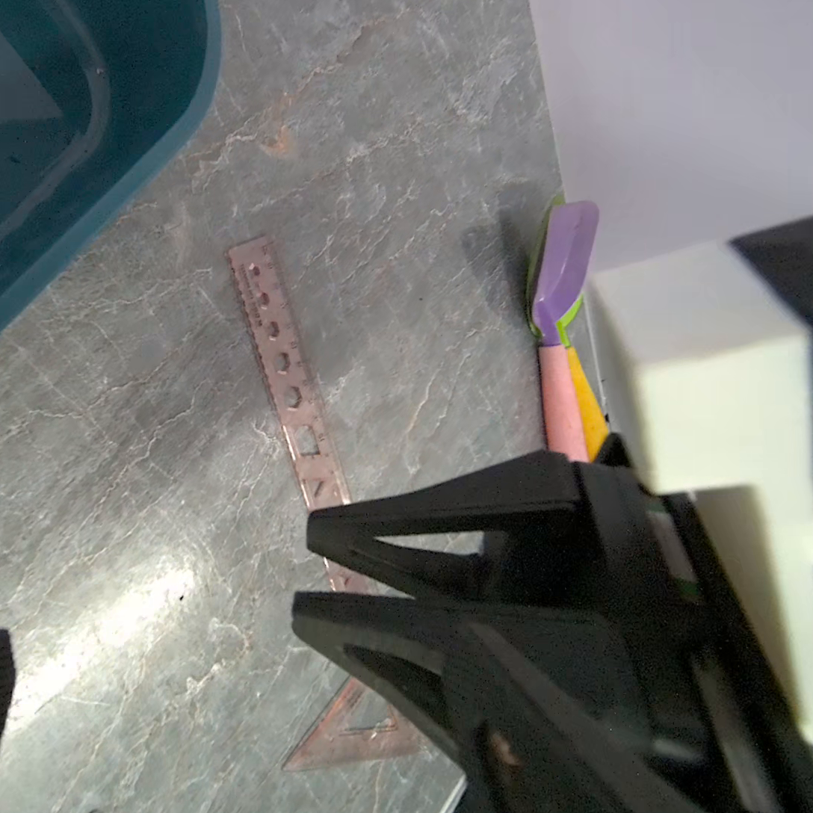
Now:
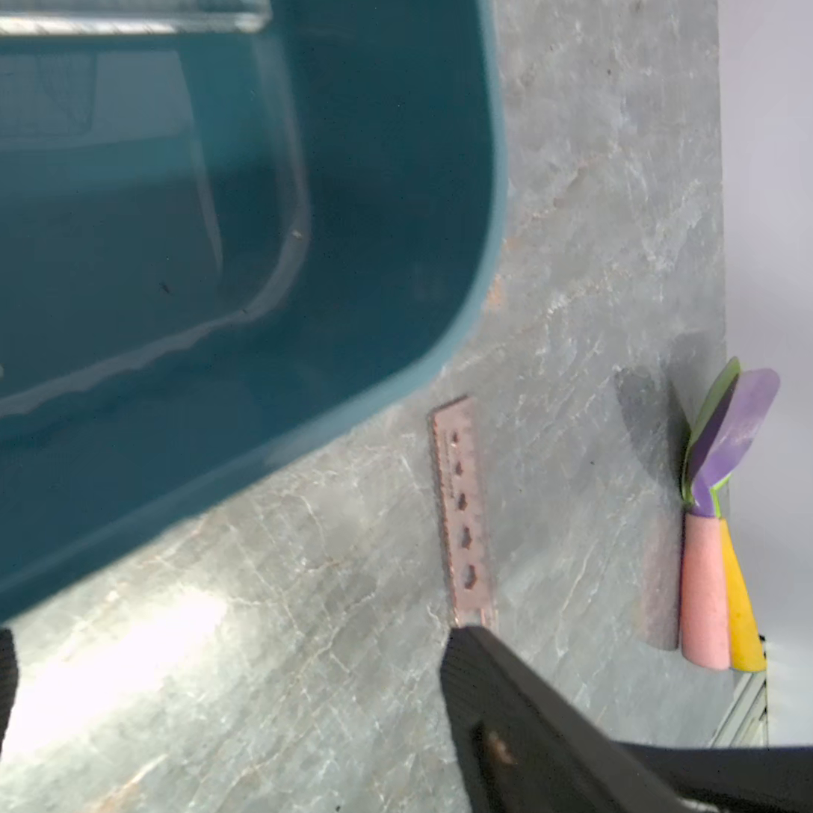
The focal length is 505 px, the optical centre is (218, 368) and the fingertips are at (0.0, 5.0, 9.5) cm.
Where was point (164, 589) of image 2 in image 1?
out of view
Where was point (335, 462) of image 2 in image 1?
[126, 292]
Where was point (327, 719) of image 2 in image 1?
[156, 519]
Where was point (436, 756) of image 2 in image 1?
[284, 556]
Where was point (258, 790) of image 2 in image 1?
[91, 578]
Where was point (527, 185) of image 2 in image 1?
[304, 43]
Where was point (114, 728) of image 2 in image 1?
out of view
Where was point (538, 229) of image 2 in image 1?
[323, 84]
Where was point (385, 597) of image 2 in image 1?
[203, 413]
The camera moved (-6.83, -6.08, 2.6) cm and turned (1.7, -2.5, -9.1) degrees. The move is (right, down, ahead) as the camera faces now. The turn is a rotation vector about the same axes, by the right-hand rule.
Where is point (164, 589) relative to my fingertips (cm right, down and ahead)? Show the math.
Match in image 1: out of view, so can't triangulate
Depth: about 15.3 cm
Right of the camera: about -1.6 cm
Down from the camera: about 6.3 cm
From the fingertips = (right, down, depth) - fingertips = (-1.6, 6.3, 15.3) - (0.0, 5.0, 9.5) = (-1.6, 1.3, 5.8) cm
Between the fingers? no
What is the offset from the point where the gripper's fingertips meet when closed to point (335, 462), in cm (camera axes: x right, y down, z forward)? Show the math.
Match in image 1: (126, 292)
Lens distortion: small
Corrected for the turn = (126, 292) rotated by (-1.7, 2.5, 9.1) degrees = (161, 296)
Parallax in x = 161 - 335 = -174 px
Pixels from centre = 161 - 218 = -57 px
Depth = (focal length * move right - pixels from centre * move ahead) / parallax = (505 * (-6.83) - (-57) * 2.6) / (-174) = (-3449.15 - (-148.2)) / (-174) = -3300.95 / (-174) = 19.0 cm
Right of the camera: about 4.4 cm
Down from the camera: about 3.3 cm
From the fingertips = (right, down, depth) - fingertips = (4.4, 3.3, 19.0) - (0.0, 5.0, 9.5) = (4.4, -1.7, 9.5) cm
Between the fingers? no
